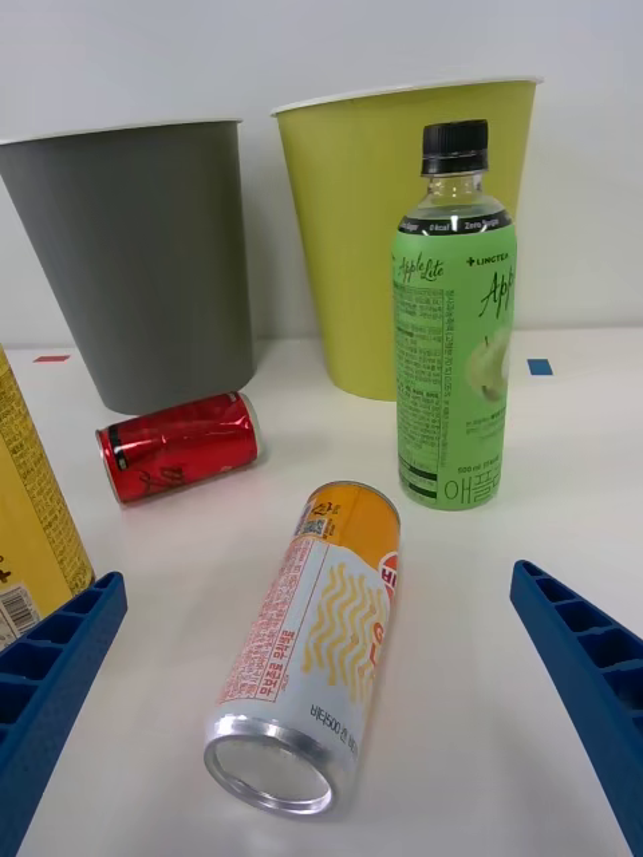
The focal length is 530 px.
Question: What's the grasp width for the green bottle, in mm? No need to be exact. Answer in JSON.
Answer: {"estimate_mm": 61}

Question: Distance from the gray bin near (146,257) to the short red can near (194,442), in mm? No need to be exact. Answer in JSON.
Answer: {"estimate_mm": 164}

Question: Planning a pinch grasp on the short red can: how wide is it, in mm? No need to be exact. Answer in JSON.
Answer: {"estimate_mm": 53}

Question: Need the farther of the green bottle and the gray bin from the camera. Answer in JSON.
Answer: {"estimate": "gray bin"}

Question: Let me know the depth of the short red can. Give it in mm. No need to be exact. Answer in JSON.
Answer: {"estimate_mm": 349}

